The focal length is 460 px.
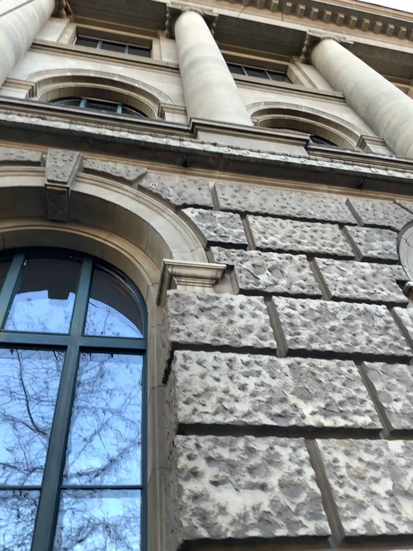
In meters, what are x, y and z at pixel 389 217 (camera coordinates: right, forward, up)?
(1.68, 4.19, 0.48)

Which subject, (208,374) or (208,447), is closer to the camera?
(208,447)

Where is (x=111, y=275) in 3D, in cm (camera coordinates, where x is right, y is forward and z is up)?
(-87, 424, -5)

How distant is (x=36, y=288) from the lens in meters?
4.41

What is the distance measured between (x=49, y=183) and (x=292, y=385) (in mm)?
2522

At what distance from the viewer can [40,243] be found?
3744 millimetres

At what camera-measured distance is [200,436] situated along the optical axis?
2117mm

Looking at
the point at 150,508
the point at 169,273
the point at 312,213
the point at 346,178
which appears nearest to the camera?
the point at 150,508

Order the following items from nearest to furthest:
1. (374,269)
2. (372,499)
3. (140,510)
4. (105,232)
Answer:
1. (372,499)
2. (140,510)
3. (374,269)
4. (105,232)

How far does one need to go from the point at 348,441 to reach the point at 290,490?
18.0 inches

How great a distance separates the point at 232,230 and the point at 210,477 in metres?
2.01

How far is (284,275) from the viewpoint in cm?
323

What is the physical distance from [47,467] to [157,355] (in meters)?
0.87

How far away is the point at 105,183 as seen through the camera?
12.6 ft

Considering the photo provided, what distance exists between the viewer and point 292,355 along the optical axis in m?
2.63

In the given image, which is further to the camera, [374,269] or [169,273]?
[374,269]

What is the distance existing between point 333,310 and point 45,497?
204cm

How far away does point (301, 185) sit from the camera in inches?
174

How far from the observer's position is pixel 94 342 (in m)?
3.26

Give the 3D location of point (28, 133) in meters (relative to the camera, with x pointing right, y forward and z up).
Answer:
(-1.59, 4.09, 1.22)

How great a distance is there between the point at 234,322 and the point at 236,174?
2041 mm

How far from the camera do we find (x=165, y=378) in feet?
8.01

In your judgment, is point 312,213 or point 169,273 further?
point 312,213
